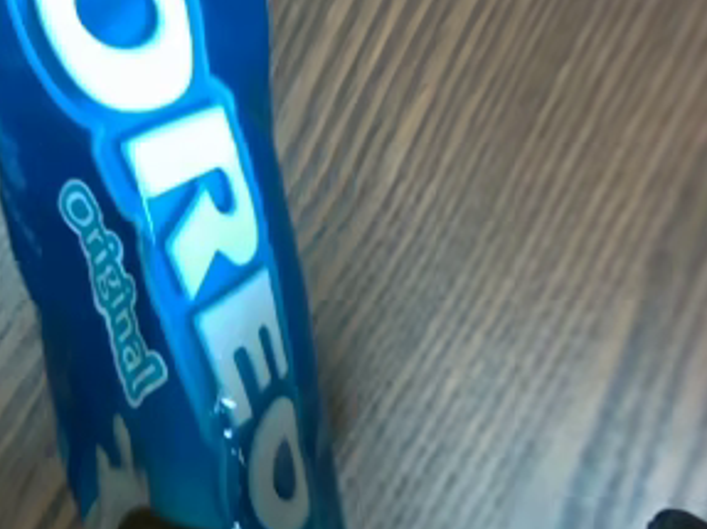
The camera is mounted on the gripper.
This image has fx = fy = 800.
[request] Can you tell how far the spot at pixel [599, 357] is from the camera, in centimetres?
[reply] Approx. 15.8 cm.
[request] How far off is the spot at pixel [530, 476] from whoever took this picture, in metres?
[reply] Approx. 0.154 m.
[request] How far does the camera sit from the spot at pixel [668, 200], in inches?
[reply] Approx. 6.4 in.
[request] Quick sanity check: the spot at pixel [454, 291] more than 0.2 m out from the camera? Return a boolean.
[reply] False
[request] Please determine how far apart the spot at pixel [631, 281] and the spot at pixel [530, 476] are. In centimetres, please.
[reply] Approx. 4.1 cm.
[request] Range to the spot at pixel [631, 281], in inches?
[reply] Approx. 6.3 in.
